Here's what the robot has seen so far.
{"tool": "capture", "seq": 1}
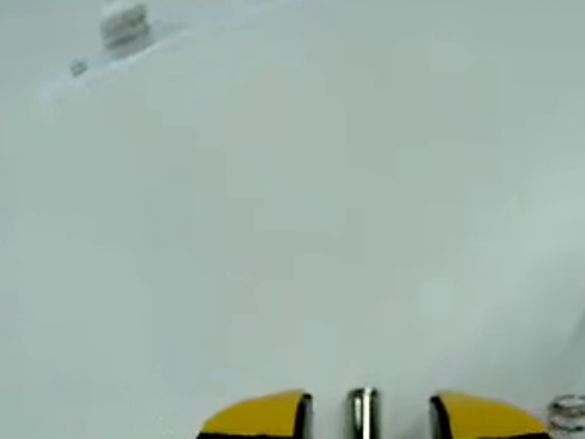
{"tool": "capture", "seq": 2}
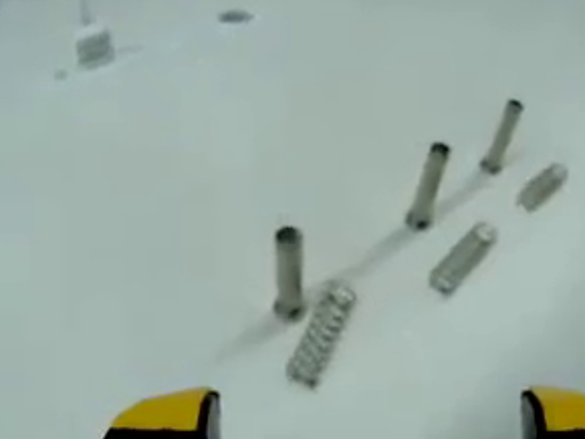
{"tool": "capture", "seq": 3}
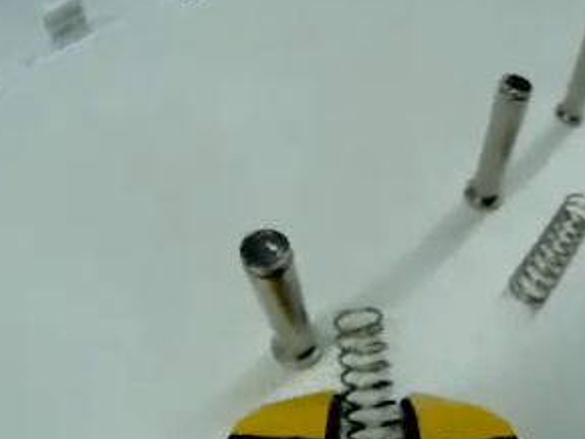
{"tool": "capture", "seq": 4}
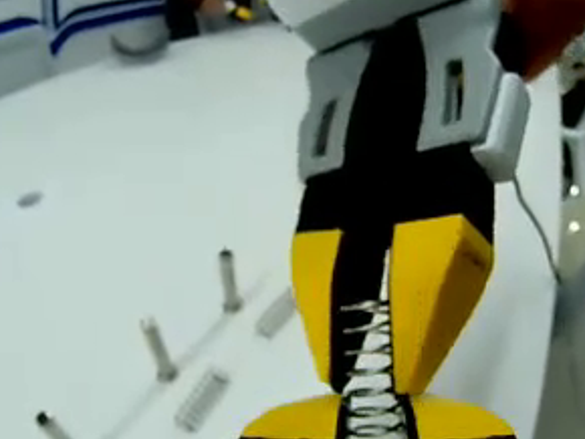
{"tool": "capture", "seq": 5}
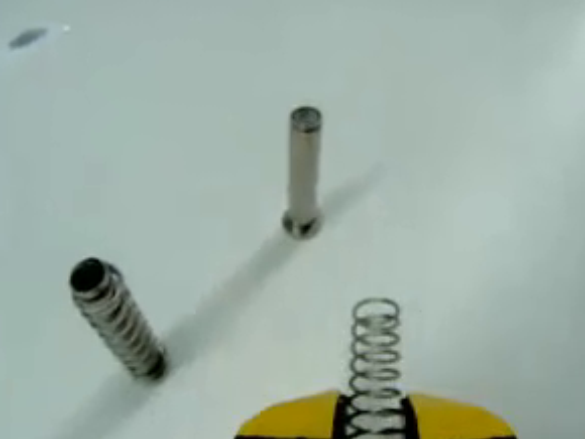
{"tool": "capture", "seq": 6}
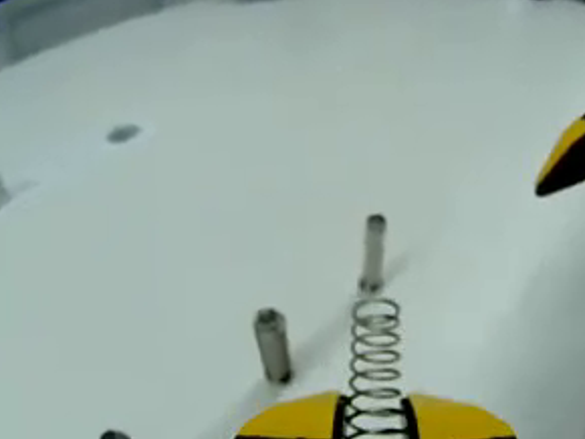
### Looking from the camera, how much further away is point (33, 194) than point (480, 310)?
13.0 centimetres.

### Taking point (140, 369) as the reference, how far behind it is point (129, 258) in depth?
7.1 centimetres.

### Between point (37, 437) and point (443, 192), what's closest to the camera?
Point (37, 437).

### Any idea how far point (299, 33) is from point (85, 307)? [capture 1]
23.4 centimetres.

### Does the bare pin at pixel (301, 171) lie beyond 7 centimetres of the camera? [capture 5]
Yes.

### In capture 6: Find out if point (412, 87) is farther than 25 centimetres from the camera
Yes.

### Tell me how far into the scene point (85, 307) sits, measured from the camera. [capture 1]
17.0 centimetres.

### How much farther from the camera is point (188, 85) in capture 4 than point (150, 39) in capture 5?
56.3 centimetres.

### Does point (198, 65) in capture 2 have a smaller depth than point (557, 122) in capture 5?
No.

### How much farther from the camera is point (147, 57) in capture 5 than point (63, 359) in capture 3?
14.7 centimetres.

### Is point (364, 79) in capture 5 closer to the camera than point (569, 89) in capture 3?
No.

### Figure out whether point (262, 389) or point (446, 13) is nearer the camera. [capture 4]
Point (446, 13).

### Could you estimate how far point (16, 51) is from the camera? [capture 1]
31.5 centimetres.

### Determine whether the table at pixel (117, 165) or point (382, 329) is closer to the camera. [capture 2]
Point (382, 329).

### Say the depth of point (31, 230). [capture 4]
43.5 centimetres.

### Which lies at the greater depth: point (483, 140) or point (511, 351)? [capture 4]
Point (511, 351).

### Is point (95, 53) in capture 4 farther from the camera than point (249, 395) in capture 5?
Yes.

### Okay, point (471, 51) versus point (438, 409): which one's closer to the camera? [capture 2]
Point (438, 409).

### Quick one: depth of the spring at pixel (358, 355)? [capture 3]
13.1 centimetres.

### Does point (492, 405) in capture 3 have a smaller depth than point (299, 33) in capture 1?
Yes.

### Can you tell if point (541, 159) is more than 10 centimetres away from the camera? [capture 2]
Yes.

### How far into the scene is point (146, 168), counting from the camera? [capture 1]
21.7 centimetres.

